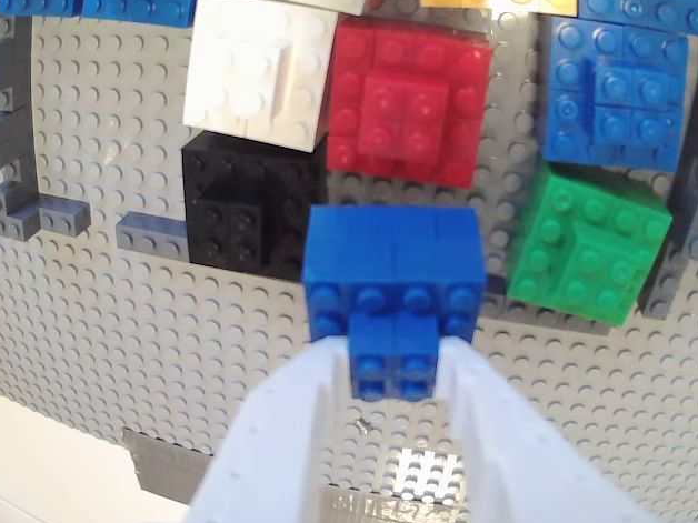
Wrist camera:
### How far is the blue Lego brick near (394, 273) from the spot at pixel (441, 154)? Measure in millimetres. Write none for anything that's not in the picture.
About 32 mm, straight-line.

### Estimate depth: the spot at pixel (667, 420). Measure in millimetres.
Roughly 178 mm.

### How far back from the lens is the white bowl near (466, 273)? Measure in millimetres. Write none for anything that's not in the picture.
none

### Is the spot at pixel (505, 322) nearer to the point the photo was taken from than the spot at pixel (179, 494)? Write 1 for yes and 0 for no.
1

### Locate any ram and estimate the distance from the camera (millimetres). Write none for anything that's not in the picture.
none

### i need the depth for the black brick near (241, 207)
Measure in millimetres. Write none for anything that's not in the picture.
Roughly 134 mm from the viewpoint.

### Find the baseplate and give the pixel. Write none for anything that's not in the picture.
(126, 317)

